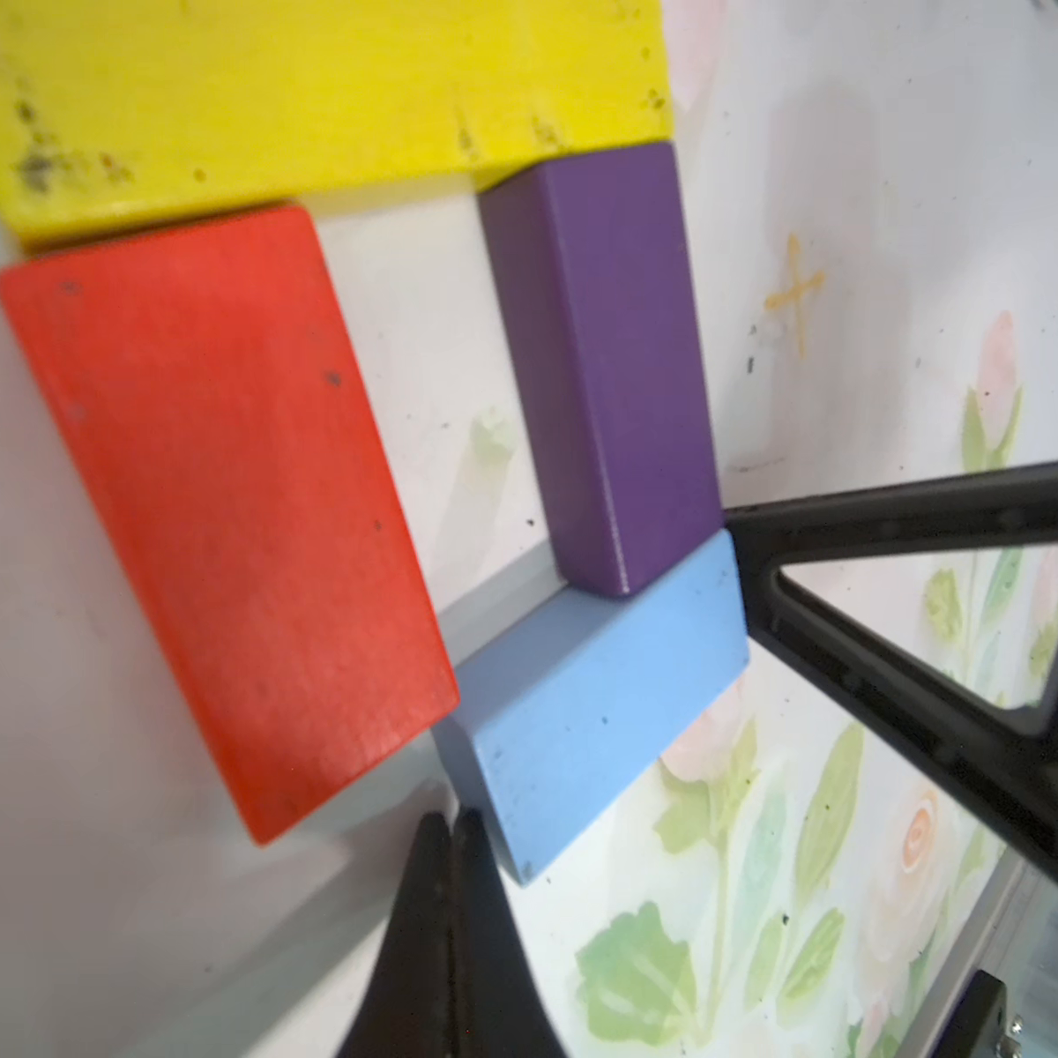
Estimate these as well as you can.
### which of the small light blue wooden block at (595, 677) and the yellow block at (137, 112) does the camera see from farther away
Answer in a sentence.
Of the small light blue wooden block at (595, 677) and the yellow block at (137, 112), the more remote from the camera is the small light blue wooden block.

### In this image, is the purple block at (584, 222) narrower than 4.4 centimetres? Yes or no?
Yes.

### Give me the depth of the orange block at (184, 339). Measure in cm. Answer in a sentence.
The z-distance from the camera to the orange block at (184, 339) is 5.6 centimetres.

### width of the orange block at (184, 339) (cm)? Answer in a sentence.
To fit around the orange block at (184, 339), the fingers should spread 2.8 centimetres.

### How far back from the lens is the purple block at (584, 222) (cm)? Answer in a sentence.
In camera coordinates, the purple block at (584, 222) has a depth of 8.2 centimetres.

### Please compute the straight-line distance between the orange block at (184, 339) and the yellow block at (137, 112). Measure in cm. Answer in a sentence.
The distance separating the orange block at (184, 339) and the yellow block at (137, 112) is roughly 1.9 centimetres.

